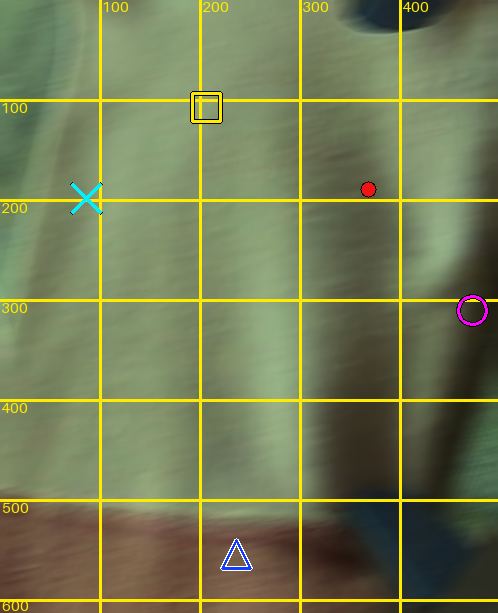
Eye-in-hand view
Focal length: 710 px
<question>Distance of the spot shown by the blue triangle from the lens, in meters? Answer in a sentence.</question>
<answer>From the viewpoint of this photo, the spot shown by the blue triangle is 0.154 m away.</answer>
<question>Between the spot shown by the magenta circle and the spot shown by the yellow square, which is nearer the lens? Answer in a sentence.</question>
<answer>When the spot shown by the yellow square and the spot shown by the magenta circle are compared by distance to the camera, the closer is the spot shown by the magenta circle.</answer>
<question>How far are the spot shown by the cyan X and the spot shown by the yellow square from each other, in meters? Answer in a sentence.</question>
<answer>Between the spot shown by the cyan X and the spot shown by the yellow square, the distance is 0.045 m.</answer>
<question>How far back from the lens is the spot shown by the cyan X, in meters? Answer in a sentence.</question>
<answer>Along the camera's viewing axis, the spot shown by the cyan X is 0.207 m out.</answer>
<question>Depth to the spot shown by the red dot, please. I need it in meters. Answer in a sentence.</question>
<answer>From the lens, the spot shown by the red dot is about 0.171 m away.</answer>
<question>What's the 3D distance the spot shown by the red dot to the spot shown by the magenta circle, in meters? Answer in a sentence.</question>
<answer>Between the spot shown by the red dot and the spot shown by the magenta circle, the distance is 0.040 m.</answer>
